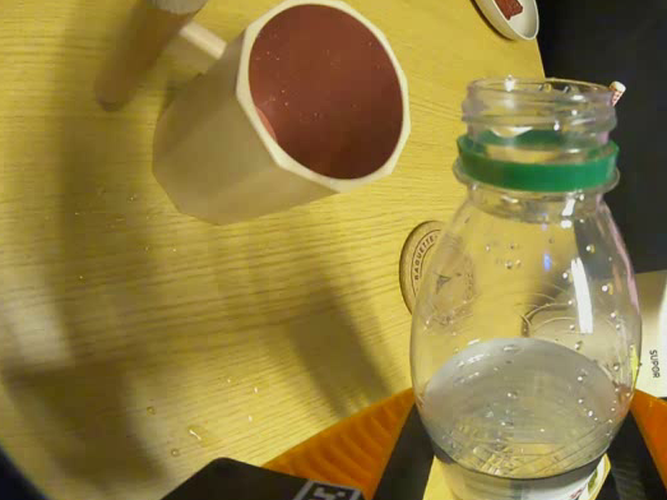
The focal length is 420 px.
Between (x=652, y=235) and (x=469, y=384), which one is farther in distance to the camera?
(x=652, y=235)

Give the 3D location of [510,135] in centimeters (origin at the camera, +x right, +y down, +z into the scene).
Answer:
(3.3, -2.5, 7.2)

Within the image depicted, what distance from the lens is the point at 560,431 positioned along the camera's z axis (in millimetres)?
86

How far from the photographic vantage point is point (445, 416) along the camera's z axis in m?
0.102

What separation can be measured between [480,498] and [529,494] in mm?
20

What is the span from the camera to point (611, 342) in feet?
0.255

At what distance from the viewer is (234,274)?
234mm

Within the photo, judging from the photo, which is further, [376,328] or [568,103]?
[376,328]

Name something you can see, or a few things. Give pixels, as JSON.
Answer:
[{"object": "round coaster", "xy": [427, 264]}, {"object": "clear bottle", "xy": [527, 305]}, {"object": "pale wood-grain desk", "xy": [119, 254]}, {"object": "faceted cup", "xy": [283, 114]}]

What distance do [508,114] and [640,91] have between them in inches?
25.35

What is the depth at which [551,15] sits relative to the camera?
56.1 centimetres

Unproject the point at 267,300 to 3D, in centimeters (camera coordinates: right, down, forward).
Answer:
(-4.0, 3.3, 24.2)

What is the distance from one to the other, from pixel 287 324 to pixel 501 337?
0.175 metres

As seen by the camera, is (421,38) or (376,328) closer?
(376,328)

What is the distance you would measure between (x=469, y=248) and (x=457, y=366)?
34mm

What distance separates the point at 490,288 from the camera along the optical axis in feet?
0.276

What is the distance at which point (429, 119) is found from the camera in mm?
369

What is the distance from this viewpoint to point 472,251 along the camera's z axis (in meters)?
0.086
